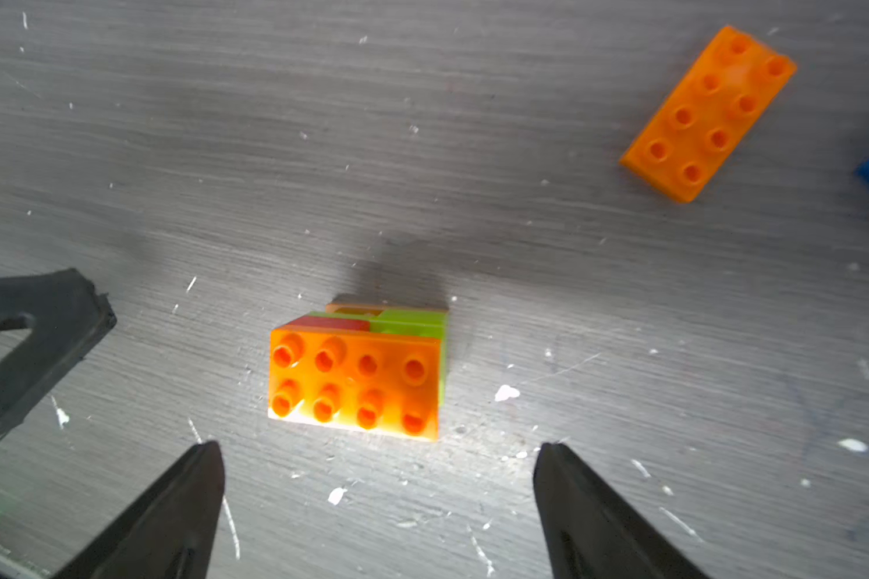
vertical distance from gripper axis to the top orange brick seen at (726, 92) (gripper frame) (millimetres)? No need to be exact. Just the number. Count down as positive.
-66
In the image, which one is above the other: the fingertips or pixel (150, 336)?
pixel (150, 336)
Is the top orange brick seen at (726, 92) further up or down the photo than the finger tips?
up
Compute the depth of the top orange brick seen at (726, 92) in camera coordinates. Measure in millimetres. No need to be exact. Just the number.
159
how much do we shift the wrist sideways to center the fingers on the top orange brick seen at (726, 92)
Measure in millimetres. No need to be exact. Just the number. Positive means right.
134
